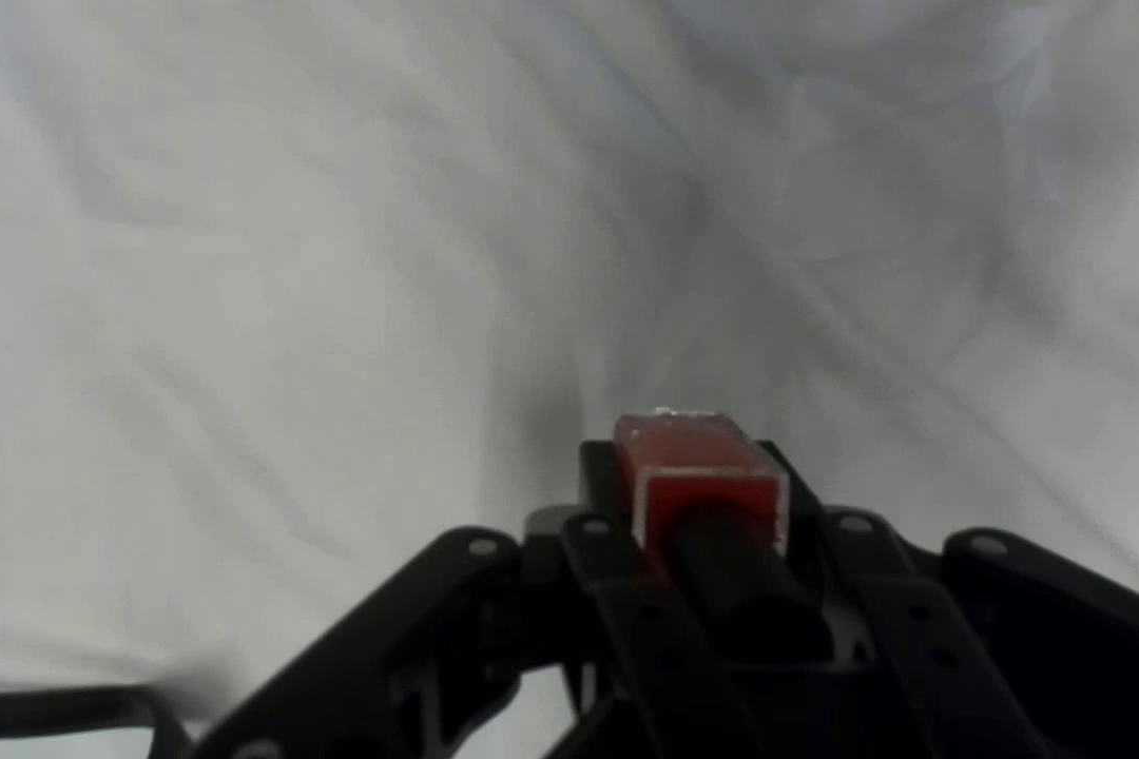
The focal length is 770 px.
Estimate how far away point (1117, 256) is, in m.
0.195
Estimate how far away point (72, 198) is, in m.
0.206
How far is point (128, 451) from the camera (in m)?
0.221
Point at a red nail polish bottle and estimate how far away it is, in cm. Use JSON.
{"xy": [705, 506], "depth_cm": 13.3}
